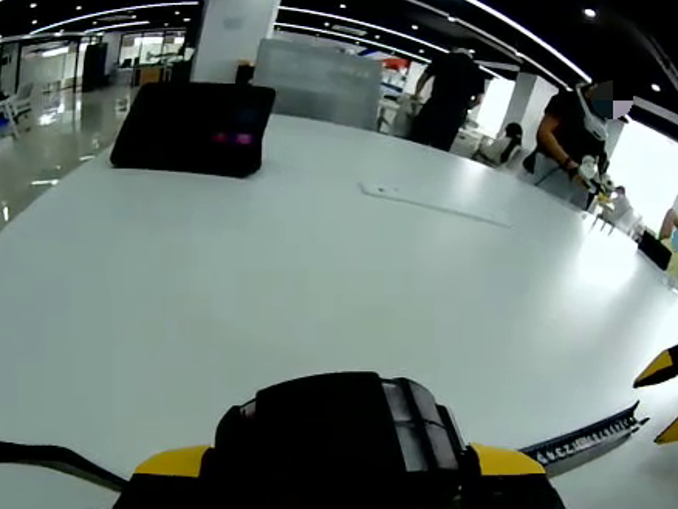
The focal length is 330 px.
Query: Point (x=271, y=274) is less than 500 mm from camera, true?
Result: Yes
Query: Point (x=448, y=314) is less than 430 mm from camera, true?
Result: Yes
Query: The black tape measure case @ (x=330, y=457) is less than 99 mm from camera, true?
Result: Yes
